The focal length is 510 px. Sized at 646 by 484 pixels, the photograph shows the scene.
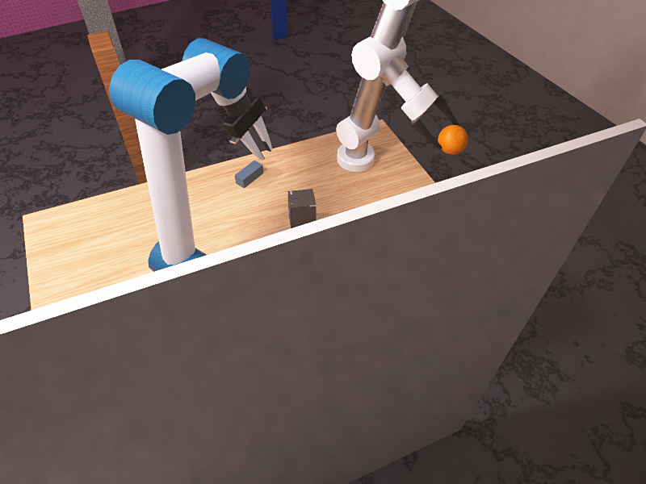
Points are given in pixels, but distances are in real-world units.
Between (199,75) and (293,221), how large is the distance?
53.7 centimetres

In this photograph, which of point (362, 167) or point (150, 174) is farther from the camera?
point (362, 167)

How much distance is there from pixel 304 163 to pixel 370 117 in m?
0.280

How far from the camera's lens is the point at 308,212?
1400 mm

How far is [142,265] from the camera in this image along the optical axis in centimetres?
136.5

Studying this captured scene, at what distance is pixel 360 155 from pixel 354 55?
15.66 inches

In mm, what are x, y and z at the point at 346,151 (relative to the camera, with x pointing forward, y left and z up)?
(1611, -73, 286)

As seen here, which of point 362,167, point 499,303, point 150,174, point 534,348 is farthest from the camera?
point 534,348

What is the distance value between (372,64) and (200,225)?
0.647 metres

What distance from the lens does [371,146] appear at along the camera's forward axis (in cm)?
164.6

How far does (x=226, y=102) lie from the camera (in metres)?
1.129

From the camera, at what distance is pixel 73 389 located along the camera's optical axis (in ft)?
2.451

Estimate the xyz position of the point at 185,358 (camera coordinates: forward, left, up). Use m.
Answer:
(0.812, 0.219, -0.185)

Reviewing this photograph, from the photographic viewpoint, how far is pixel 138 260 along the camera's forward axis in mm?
1377

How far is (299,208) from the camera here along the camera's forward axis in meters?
1.382

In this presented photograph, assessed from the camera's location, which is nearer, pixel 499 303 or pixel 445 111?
pixel 499 303

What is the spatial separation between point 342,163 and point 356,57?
16.42 inches

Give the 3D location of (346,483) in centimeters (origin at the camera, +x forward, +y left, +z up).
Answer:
(187.5, -8.7, -88.7)

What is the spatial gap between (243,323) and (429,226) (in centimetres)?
33.5

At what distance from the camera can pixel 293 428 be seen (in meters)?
1.238

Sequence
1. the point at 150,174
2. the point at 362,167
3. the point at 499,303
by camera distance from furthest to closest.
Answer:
1. the point at 362,167
2. the point at 499,303
3. the point at 150,174

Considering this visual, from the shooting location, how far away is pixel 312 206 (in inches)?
54.45
